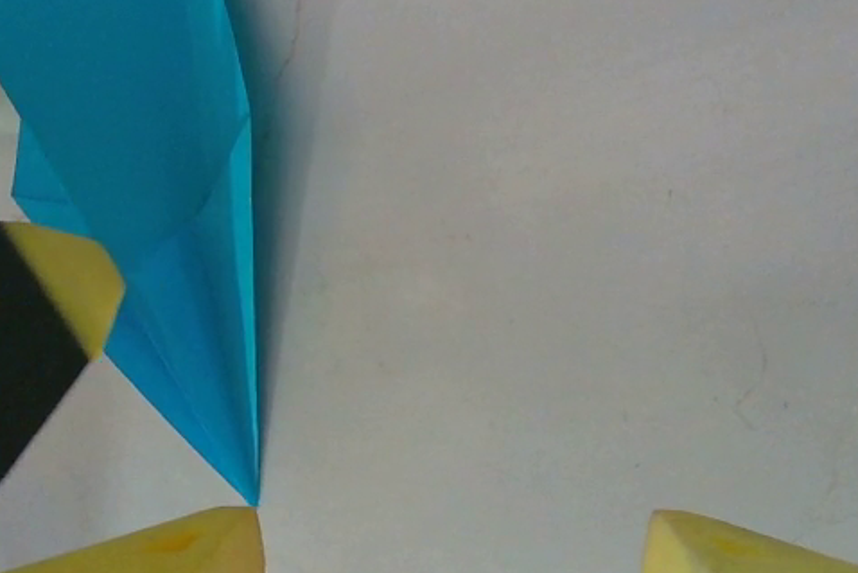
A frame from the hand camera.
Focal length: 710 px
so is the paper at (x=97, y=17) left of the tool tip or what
yes
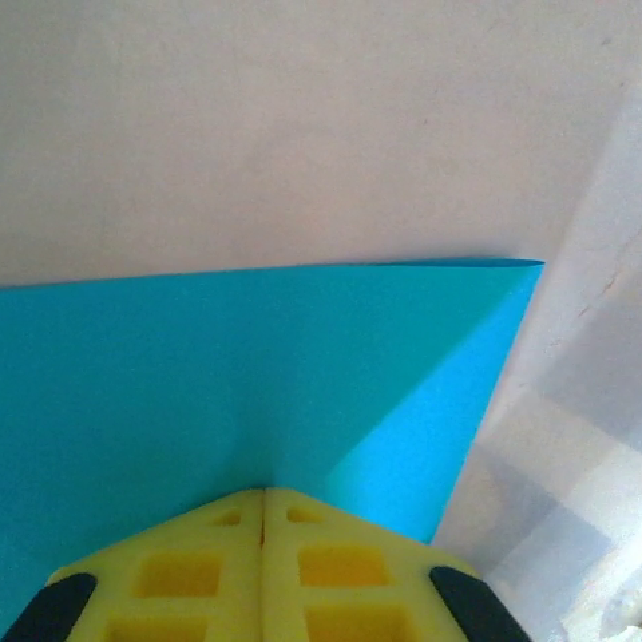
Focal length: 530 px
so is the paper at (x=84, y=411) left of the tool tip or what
yes
